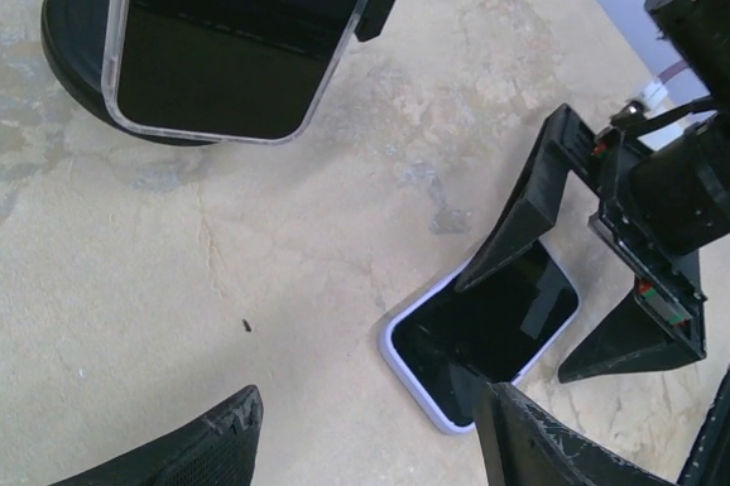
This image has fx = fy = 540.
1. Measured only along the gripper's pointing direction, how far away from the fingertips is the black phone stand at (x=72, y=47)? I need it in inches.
7.1 in forward.
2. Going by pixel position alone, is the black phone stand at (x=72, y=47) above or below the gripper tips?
The black phone stand at (x=72, y=47) appears above the gripper tips in the photo.
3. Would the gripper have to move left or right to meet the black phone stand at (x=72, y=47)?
Confirmed: left.
